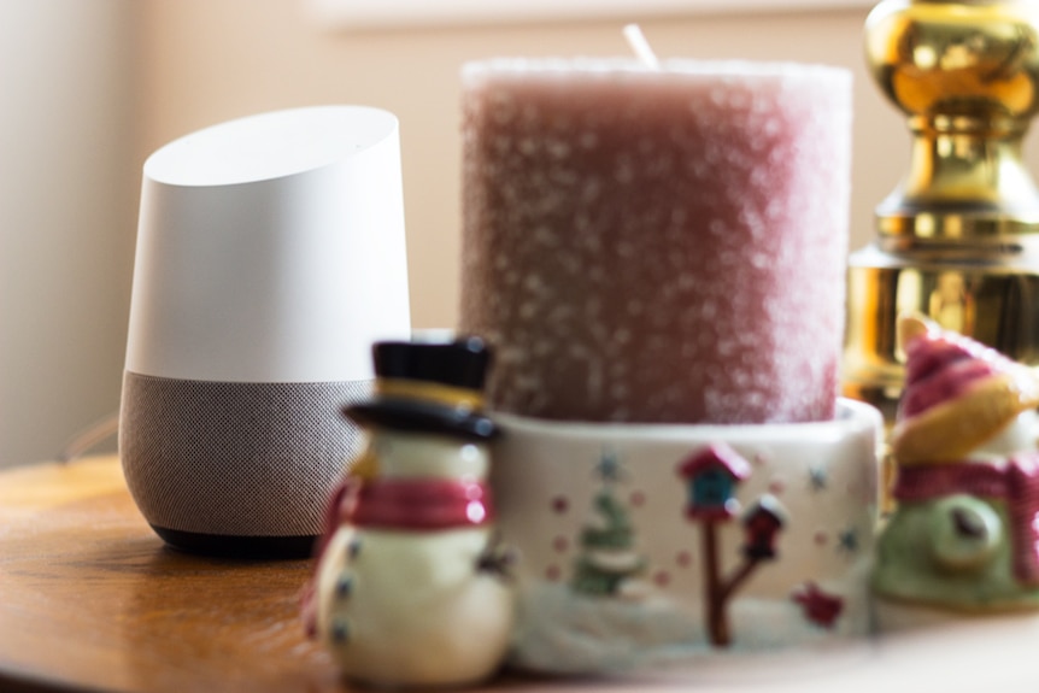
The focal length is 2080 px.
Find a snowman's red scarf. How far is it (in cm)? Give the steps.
Position in the image: (422, 504)
Opposite edges: (357, 504), (492, 503)
Size in pixels = √((492 - 357)² + (504 - 503)²) = 135 px
Actual size ≈ 2.8 cm
Depth = focal length · actual size / size in pixels = 2080 · 2.8 / 135 = 43.1 cm
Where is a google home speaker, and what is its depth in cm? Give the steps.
Position in the image: (260, 323)
Opposite edges: (206, 551), (307, 110)
Size in pixels = √((307 - 206)² + (551 - 110)²) = 452 px
Actual size ≈ 12.4 cm
Depth = focal length · actual size / size in pixels = 2080 · 12.4 / 452 = 57.1 cm
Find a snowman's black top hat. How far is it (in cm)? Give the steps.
Position in the image: (429, 388)
Opposite edges: (344, 410), (482, 386)
Size in pixels = √((482 - 344)² + (410 - 386)²) = 140 px
Actual size ≈ 2.9 cm
Depth = focal length · actual size / size in pixels = 2080 · 2.9 / 140 = 43.1 cm
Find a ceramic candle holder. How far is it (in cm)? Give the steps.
Position in the image: (686, 538)
Opposite edges: (505, 541), (874, 523)
Size in pixels = √((874 - 505)² + (541 - 523)²) = 369 px
Actual size ≈ 7.9 cm
Depth = focal length · actual size / size in pixels = 2080 · 7.9 / 369 = 44.5 cm
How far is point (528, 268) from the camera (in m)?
0.455
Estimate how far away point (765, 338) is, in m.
0.456
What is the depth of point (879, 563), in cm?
46.6
